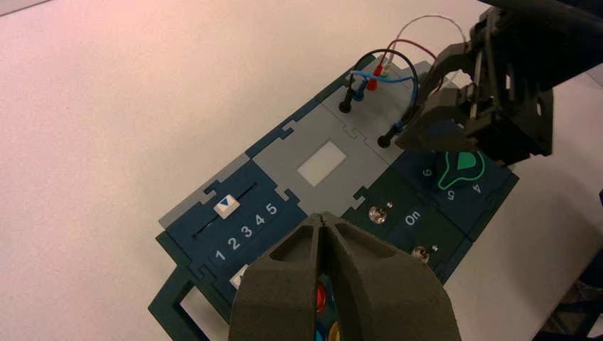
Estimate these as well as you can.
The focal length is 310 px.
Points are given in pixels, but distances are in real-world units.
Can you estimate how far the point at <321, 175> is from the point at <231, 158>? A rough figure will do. 13 centimeters
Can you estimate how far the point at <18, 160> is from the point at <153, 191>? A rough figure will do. 15 centimeters
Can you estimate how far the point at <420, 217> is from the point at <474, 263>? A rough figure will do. 13 centimeters
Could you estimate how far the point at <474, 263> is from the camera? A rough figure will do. 36 centimeters
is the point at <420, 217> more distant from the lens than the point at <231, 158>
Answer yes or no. no
